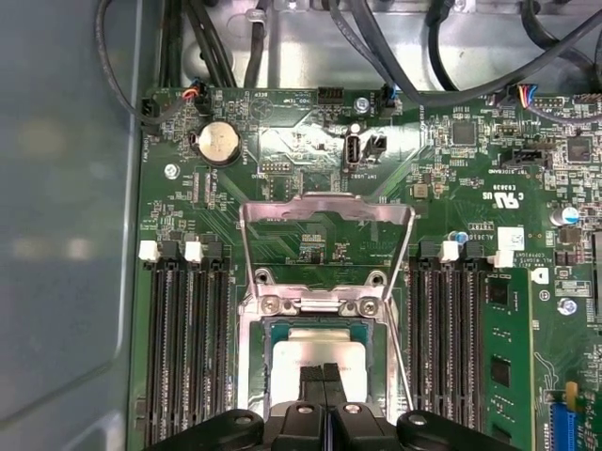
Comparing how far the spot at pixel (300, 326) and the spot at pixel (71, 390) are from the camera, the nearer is the spot at pixel (71, 390).
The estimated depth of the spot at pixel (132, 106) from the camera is 16.6 cm.
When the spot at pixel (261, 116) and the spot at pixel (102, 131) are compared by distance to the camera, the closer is the spot at pixel (102, 131).
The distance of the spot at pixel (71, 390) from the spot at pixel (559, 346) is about 21.4 cm.
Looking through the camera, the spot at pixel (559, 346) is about 17.8 cm away.
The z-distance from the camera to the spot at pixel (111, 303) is 16.6 cm.
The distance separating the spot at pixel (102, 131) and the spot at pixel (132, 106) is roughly 1.8 cm.
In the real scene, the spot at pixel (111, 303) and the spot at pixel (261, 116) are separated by 11.3 cm, point to point.
